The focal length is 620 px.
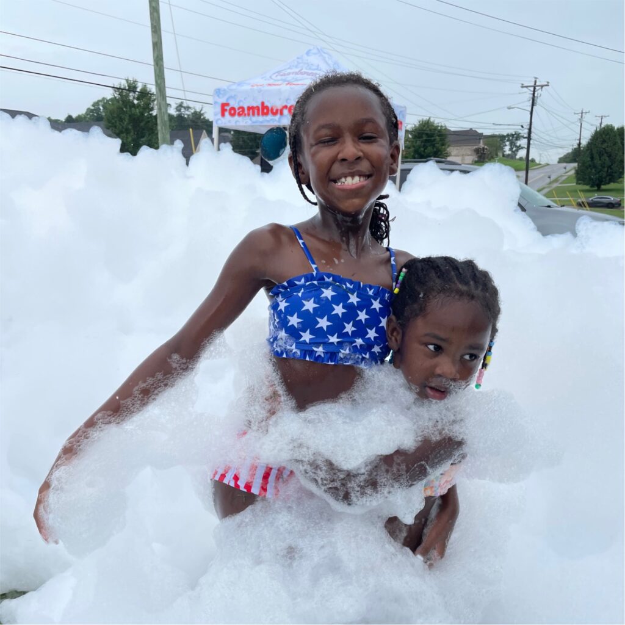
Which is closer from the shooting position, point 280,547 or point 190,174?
point 280,547

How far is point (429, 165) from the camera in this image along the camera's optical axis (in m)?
3.04

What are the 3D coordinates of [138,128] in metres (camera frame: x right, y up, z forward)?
(-6.55, 6.94, 23.48)

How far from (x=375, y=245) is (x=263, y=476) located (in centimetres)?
61

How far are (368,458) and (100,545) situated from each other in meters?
0.67

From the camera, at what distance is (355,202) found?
133 centimetres

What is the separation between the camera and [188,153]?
2541 centimetres

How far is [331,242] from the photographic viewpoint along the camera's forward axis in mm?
1404

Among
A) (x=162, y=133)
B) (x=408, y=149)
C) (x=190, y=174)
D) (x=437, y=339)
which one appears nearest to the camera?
(x=437, y=339)

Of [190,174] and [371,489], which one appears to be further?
[190,174]

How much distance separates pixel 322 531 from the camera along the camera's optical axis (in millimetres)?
1379

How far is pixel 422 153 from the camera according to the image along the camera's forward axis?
31.2 m

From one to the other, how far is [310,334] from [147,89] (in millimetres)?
24143

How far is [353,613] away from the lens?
1.29 m

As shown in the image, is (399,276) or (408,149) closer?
(399,276)

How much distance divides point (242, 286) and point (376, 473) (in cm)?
49

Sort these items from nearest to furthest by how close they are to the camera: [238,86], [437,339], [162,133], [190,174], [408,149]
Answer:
[437,339], [190,174], [238,86], [162,133], [408,149]

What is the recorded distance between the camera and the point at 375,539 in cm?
135

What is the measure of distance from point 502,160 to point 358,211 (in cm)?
4134

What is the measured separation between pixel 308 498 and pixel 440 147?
3213cm

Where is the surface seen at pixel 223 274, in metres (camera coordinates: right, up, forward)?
(-0.19, 0.08, 1.36)

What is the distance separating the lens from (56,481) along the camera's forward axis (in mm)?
1348

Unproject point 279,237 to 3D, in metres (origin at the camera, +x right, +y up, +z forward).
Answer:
(-0.07, 0.16, 1.37)
